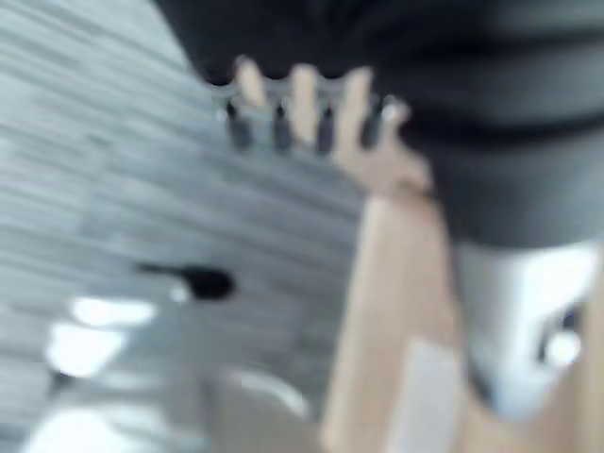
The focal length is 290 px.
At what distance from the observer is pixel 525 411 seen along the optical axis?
0.18 m

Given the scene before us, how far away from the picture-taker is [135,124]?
52.0cm

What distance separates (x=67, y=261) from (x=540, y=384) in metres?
0.61

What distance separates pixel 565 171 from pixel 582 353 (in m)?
0.36

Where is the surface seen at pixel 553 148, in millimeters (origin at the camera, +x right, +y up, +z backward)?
(59, 23, -71)

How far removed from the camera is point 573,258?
99mm

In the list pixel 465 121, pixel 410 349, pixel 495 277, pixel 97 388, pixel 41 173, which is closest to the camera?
pixel 465 121

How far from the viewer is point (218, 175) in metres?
0.56

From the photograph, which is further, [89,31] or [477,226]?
[89,31]

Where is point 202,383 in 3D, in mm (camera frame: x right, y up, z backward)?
(-72, -96, -203)

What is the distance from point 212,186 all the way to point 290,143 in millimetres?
443

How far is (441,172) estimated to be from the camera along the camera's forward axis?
7.7 cm

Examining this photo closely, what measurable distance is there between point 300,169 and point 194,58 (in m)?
0.52

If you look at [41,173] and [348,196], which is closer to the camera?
[41,173]

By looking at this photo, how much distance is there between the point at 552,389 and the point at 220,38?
1.395 feet

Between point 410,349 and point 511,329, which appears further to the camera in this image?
point 410,349

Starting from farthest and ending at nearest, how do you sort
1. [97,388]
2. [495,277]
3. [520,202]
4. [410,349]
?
[410,349] > [97,388] > [495,277] > [520,202]

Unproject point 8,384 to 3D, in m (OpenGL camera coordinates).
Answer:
(-0.468, -0.220, -0.455)

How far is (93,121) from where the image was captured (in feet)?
1.64

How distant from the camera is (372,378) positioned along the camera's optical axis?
23.74 inches

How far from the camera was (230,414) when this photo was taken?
7.13 inches

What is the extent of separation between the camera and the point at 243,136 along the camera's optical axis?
145 millimetres

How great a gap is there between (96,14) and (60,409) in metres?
0.64
